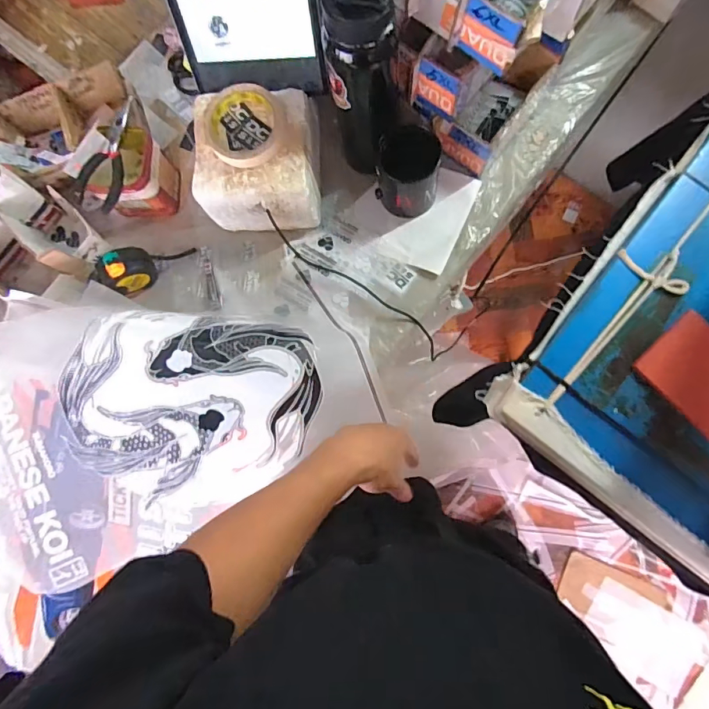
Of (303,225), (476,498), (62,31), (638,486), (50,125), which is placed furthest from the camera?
(476,498)

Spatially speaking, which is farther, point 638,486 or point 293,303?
point 293,303

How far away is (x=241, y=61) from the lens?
54.9cm

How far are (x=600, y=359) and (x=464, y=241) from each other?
0.887ft

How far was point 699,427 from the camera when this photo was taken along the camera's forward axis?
0.396 m

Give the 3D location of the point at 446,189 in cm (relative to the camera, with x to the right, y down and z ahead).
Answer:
(13.1, -23.3, 64.1)

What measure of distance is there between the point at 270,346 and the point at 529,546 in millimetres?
1002

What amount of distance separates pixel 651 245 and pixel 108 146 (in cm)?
62.9

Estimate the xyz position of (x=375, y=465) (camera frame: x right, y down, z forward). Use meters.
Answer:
(0.022, 0.108, 0.453)

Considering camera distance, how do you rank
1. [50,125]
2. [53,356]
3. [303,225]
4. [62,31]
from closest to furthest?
[53,356]
[303,225]
[50,125]
[62,31]

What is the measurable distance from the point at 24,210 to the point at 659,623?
162.1 centimetres

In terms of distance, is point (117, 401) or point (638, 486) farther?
point (117, 401)

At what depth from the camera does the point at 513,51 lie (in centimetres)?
45.5

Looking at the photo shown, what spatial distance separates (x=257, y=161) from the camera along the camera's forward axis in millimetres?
552

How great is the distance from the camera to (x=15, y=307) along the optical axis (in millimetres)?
586

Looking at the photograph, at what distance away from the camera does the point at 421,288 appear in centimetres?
62.2

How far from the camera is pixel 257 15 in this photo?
20.06 inches

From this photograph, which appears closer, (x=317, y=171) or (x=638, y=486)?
(x=638, y=486)

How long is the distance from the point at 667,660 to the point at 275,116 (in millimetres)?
1532

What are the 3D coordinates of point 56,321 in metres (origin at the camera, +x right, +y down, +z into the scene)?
(-0.346, -0.038, 0.555)

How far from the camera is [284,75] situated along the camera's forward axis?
55.8 cm

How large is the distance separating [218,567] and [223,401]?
23.3cm

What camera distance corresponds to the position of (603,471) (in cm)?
40.4
